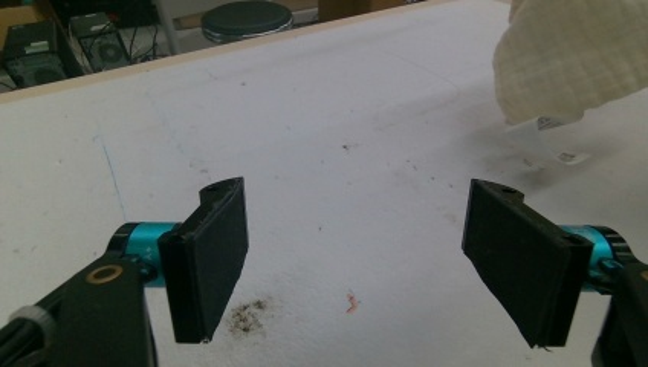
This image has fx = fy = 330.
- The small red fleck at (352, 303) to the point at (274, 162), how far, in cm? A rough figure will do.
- About 13 cm, straight-line.
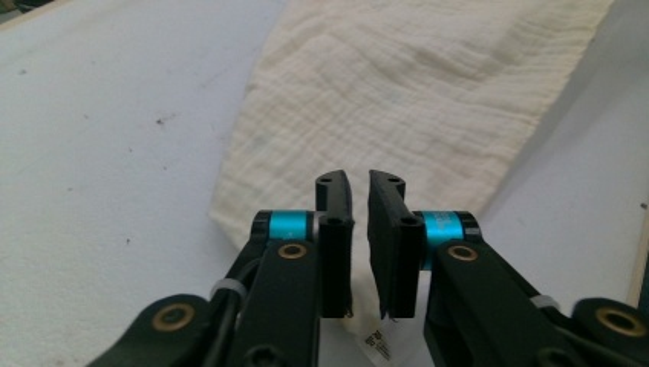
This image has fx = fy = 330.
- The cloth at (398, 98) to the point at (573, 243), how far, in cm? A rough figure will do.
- About 12 cm, straight-line.
